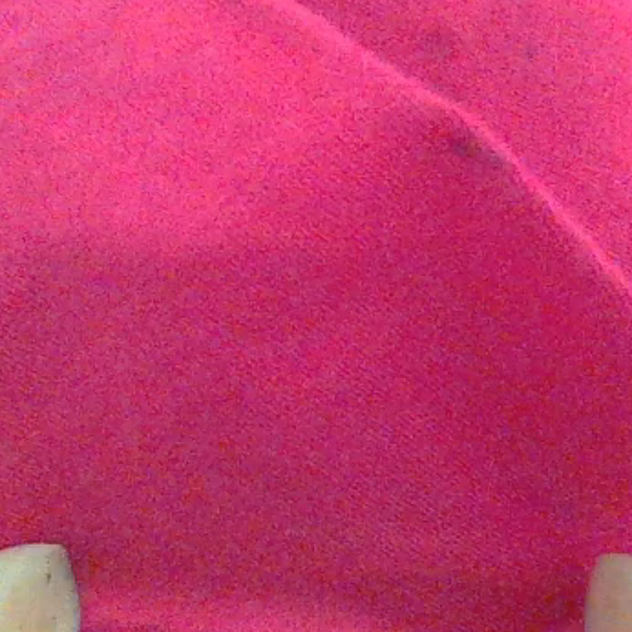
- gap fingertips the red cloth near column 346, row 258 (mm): 43
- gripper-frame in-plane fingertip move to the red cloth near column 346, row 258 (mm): right: 2, up: 38
